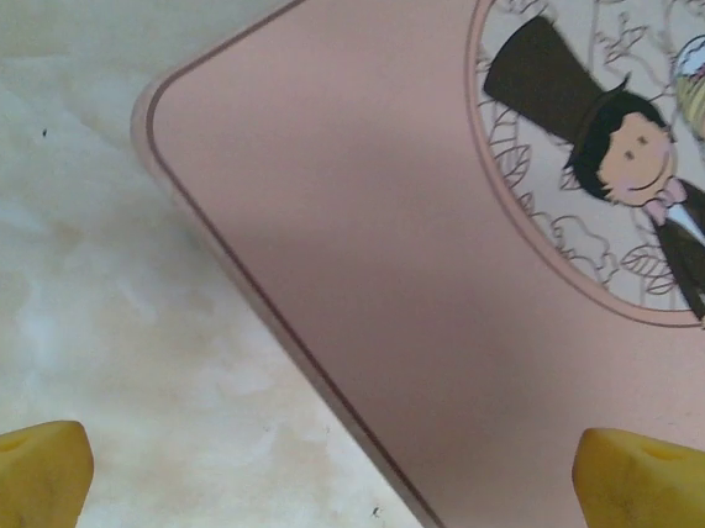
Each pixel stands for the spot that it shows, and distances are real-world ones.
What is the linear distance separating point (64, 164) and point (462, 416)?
16.3 cm

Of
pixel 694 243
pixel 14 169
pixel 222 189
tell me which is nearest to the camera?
pixel 222 189

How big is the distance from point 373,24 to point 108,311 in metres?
0.13

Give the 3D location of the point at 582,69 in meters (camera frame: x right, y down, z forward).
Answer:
(0.059, -0.050, 0.128)

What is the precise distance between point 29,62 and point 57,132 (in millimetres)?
29

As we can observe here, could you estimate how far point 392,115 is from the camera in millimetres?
116

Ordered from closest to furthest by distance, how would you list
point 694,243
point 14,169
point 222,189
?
point 222,189, point 694,243, point 14,169

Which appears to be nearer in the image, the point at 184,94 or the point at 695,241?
the point at 184,94

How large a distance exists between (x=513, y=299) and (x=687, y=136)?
66mm

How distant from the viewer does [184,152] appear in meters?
0.10

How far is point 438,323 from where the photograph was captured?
115 mm

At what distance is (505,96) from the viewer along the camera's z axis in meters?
0.12

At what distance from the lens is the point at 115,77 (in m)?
0.18

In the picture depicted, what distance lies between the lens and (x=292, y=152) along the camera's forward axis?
110 millimetres

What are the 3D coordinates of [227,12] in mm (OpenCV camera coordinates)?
(-51, -102, 196)

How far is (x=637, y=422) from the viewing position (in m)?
0.12

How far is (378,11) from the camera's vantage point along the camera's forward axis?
0.385 feet

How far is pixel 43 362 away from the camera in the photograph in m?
0.17

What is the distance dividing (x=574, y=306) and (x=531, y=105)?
5.1 centimetres

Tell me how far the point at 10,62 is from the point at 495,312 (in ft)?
0.63

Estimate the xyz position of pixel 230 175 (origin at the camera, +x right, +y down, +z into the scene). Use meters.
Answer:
(-0.027, -0.019, 0.106)

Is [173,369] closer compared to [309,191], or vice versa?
[309,191]

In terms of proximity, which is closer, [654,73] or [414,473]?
[414,473]
